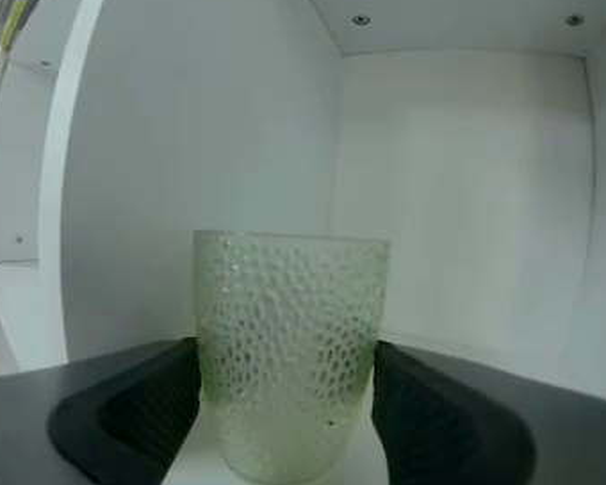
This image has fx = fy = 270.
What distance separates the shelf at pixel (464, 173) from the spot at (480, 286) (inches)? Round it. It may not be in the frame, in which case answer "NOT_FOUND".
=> 4 in
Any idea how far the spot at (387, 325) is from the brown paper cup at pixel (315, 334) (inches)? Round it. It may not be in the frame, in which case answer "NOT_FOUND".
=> NOT_FOUND
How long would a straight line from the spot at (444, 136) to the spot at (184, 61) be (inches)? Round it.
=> 9 in
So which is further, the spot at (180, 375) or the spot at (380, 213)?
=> the spot at (380, 213)
